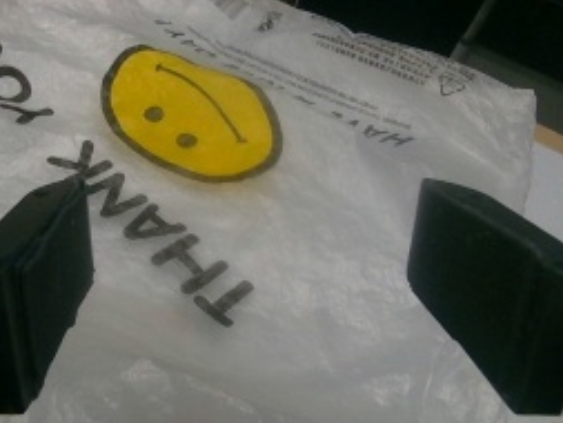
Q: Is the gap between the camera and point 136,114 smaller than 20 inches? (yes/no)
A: Yes.
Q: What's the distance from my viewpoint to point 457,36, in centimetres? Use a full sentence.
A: Along the camera's viewing axis, point 457,36 is 160 centimetres out.
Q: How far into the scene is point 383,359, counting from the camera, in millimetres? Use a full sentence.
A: The z-distance from the camera to point 383,359 is 212 millimetres.
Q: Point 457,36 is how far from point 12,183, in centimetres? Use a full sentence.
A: Between point 12,183 and point 457,36, the distance is 163 centimetres.
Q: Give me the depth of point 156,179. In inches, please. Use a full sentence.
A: The range from the camera to point 156,179 is 10 inches.
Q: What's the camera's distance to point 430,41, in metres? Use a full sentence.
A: The distance between the lens and point 430,41 is 1.68 metres.
